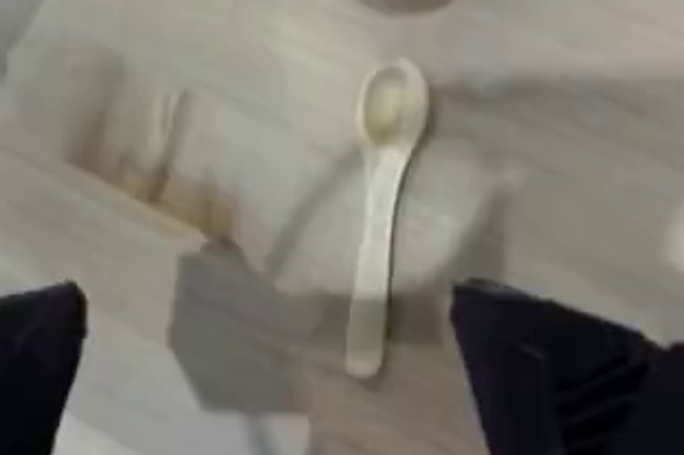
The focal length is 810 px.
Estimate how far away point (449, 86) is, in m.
0.274
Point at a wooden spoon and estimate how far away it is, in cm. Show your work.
Position in the image: (392, 115)
Edges: (381, 365), (397, 62)
Size in the image = sqrt((397 - 381)**2 + (365 - 62)**2) = 303 px
Real size ~ 10.6 cm
Depth = focal length * real size / size in the image = 810 * 10.6 / 303 = 28.3 cm
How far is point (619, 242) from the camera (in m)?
0.263
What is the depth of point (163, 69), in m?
0.302
